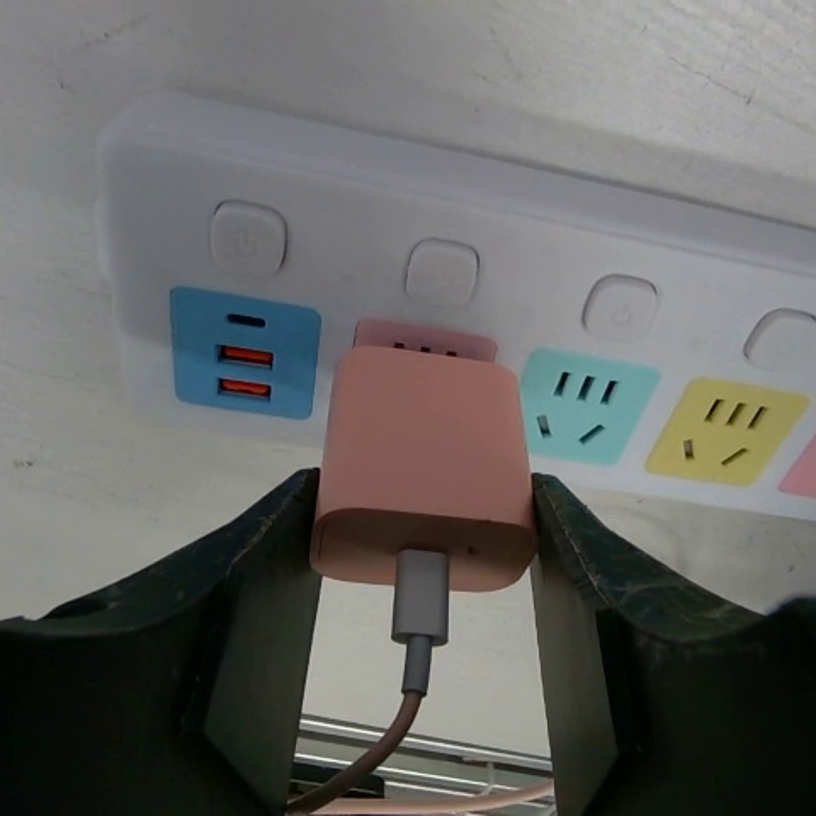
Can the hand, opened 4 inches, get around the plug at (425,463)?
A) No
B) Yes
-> B
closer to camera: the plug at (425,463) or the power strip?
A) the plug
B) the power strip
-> A
